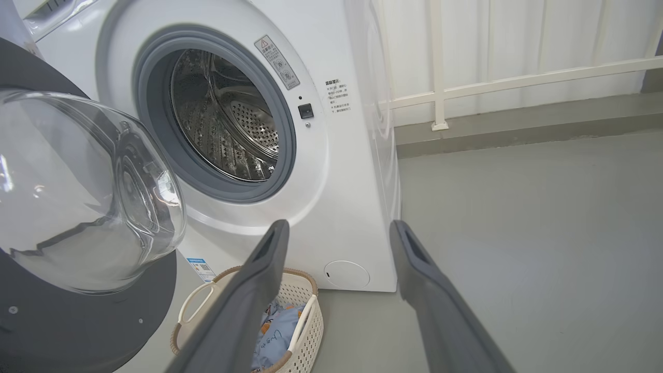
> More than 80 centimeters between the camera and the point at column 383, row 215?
nope
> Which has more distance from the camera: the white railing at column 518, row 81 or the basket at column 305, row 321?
white railing
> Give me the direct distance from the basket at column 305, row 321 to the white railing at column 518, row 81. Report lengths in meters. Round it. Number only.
1.14
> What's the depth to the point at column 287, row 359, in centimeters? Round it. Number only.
38
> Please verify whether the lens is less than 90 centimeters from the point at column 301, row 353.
yep
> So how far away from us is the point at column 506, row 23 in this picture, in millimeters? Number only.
903
